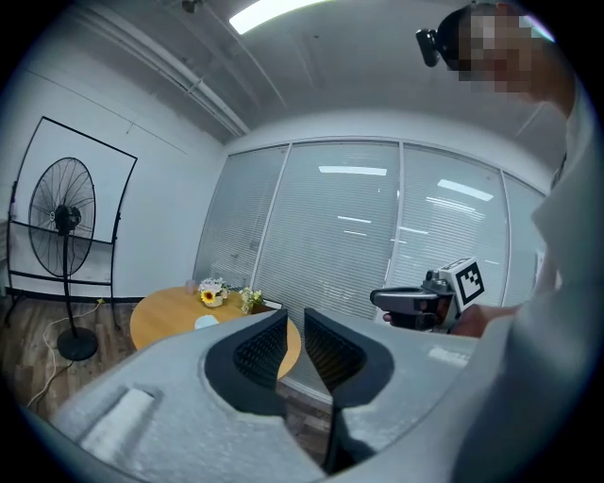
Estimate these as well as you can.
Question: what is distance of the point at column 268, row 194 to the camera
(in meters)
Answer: 1.47 m

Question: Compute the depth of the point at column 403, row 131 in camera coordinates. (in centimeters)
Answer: 101 cm

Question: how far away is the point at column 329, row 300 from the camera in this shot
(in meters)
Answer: 1.07 m

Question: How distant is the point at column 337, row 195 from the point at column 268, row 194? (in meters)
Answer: 0.73 m

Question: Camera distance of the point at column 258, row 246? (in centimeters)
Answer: 141 cm

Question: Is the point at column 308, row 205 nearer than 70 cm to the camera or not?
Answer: nope

